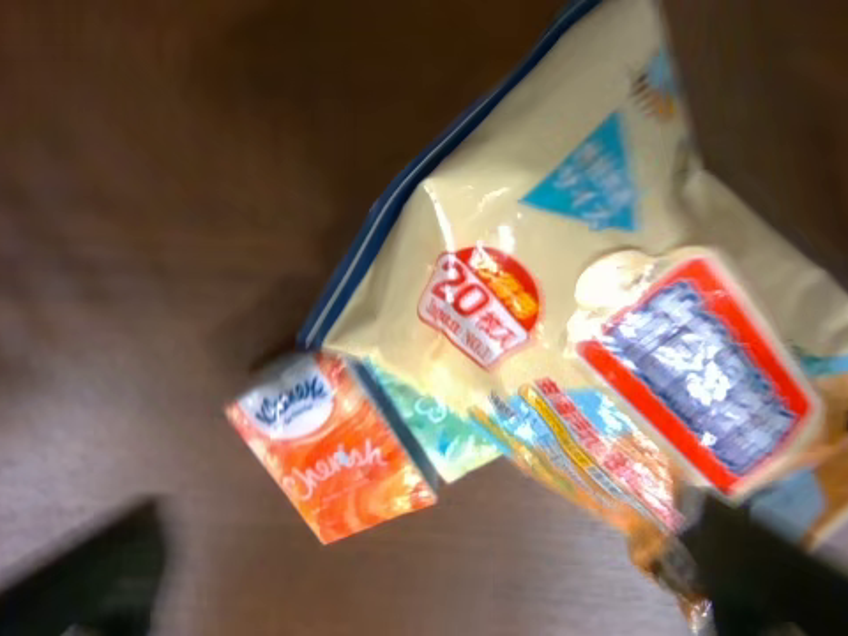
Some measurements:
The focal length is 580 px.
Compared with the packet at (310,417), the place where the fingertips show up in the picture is lower.
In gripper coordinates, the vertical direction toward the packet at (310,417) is down.
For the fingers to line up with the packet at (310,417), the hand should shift 44 millimetres to the left.
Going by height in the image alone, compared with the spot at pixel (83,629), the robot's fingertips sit higher.
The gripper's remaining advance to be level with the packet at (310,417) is 99 millimetres.
